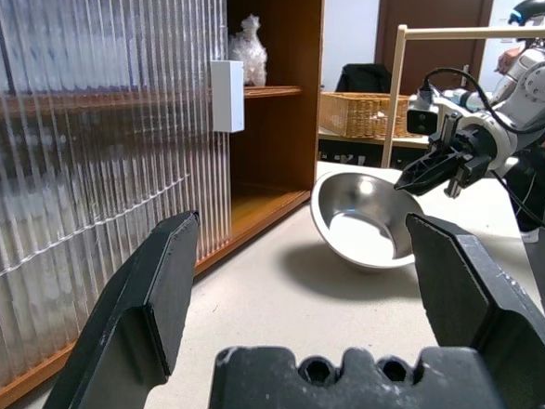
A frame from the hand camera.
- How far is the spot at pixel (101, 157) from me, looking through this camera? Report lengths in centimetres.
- Around 22.4 cm.
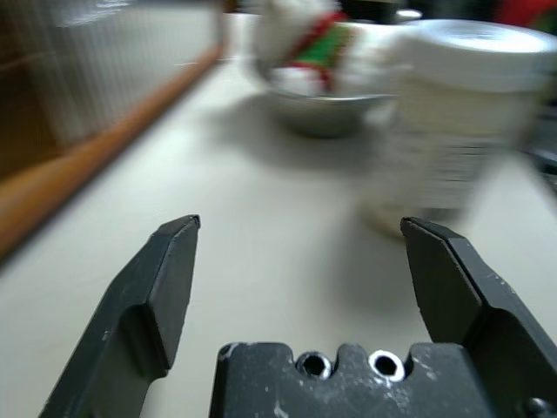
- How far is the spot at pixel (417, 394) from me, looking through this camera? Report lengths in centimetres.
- Around 5.5 cm.
